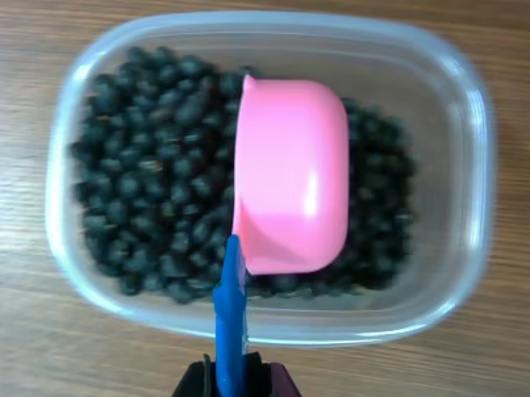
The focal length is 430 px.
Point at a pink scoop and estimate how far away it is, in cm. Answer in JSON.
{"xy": [292, 145], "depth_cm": 12.8}
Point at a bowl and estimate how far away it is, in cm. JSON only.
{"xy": [385, 65], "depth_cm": 16.5}
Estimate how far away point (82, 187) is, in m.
0.16
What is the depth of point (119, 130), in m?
0.16
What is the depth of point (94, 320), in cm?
22.8
